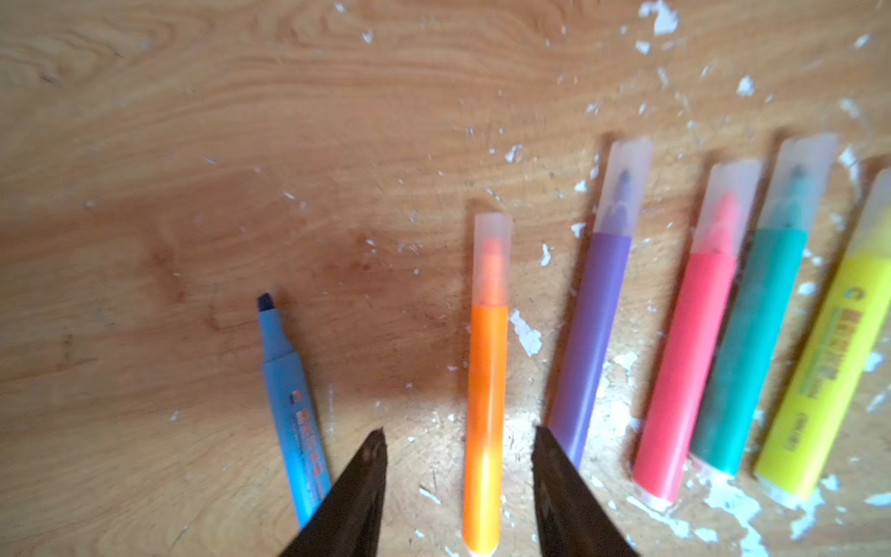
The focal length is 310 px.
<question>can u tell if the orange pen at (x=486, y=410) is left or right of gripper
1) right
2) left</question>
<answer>1) right</answer>
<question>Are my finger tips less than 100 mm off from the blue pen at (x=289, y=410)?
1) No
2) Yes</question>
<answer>2) Yes</answer>
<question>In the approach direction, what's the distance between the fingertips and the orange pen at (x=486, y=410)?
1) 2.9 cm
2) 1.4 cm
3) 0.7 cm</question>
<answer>1) 2.9 cm</answer>
